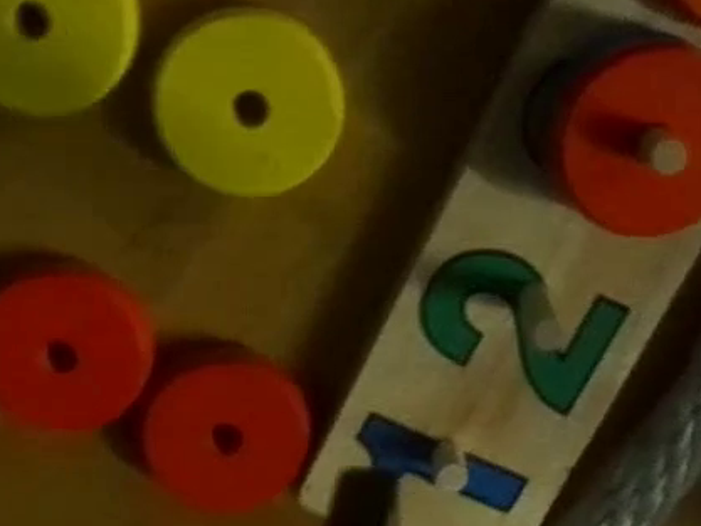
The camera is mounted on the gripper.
Query: Tell me the distance between the camera and the wooden board at (521, 219). Reply in plain English.
Result: The camera is separated from the wooden board at (521, 219) by 25.3 centimetres.
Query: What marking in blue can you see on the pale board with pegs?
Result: The number 1
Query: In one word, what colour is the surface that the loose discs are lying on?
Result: Brown
Query: Estimate the distance from the camera to the spot at (237, 456). Reply in plain English.
Result: Looking through the camera, the spot at (237, 456) is about 27.2 centimetres away.
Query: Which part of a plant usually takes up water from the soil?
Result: The roots
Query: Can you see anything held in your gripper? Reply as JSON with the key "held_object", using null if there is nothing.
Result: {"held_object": null}
Query: Please report the distance between the lens and the loose red discs at (59, 318). Reply in plain English.
Result: The camera is separated from the loose red discs at (59, 318) by 26.3 centimetres.
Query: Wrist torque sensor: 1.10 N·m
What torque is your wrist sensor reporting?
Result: 1.10 N·m
